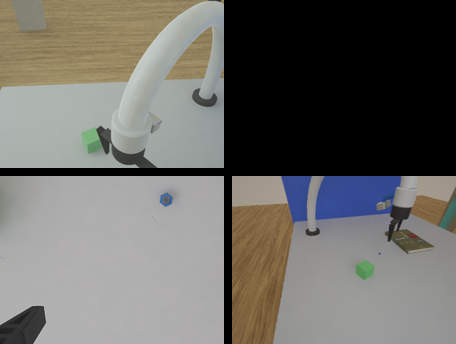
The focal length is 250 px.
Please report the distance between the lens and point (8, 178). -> 0.216 metres
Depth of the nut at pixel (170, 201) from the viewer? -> 0.201 metres
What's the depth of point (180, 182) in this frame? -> 0.200 metres
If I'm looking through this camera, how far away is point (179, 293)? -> 0.228 metres
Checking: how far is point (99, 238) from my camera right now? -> 0.222 metres
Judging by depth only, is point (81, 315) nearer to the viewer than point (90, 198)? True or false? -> False
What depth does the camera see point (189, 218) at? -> 0.208 metres
